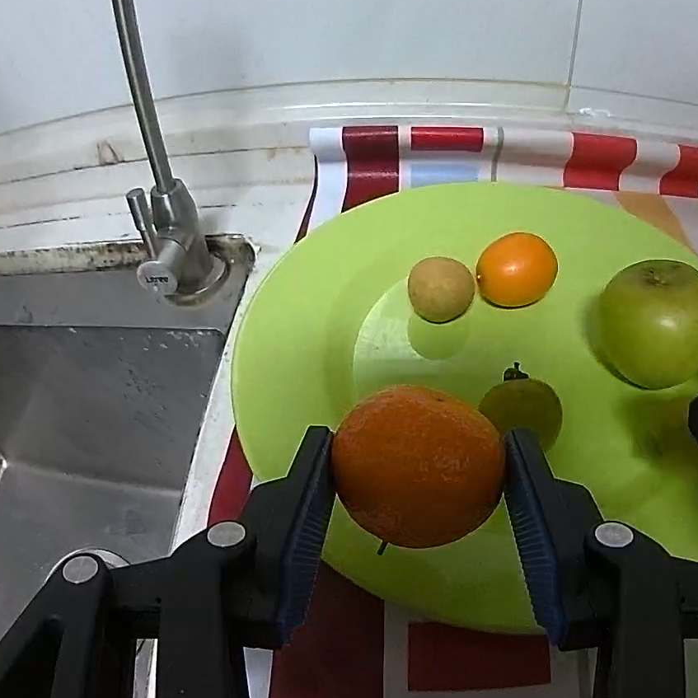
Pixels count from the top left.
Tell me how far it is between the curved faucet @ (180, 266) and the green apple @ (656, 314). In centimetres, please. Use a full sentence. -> The Euclidean distance from the curved faucet @ (180, 266) to the green apple @ (656, 314) measures 21.2 cm.
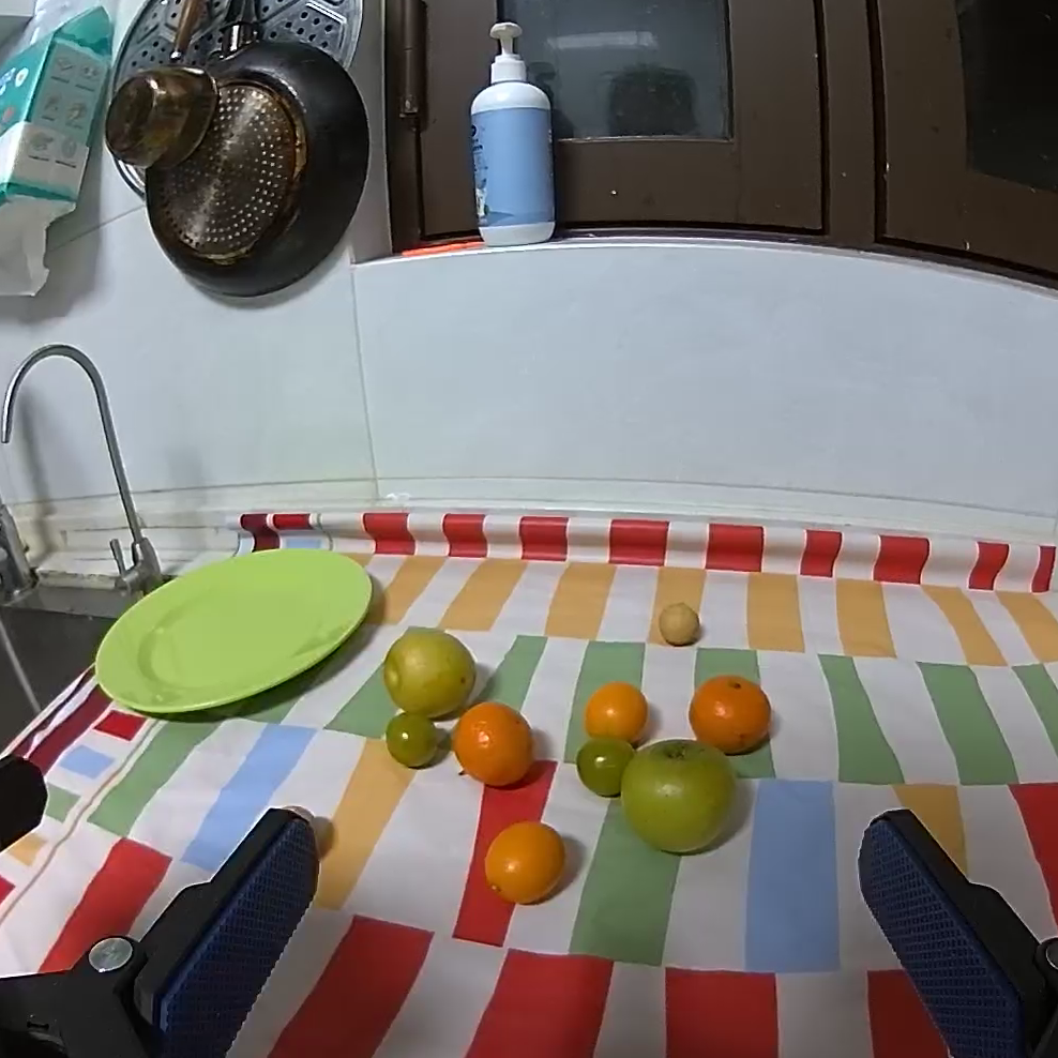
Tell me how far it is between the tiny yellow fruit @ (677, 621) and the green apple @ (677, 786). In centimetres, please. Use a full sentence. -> The Euclidean distance from the tiny yellow fruit @ (677, 621) to the green apple @ (677, 786) measures 17.0 cm.
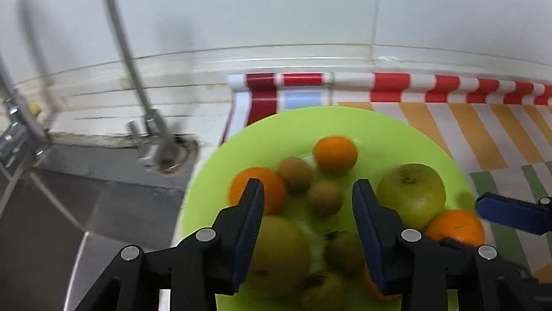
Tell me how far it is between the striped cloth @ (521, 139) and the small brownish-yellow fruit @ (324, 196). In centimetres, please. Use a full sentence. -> The Euclidean distance from the striped cloth @ (521, 139) to the small brownish-yellow fruit @ (324, 196) measures 26.7 cm.
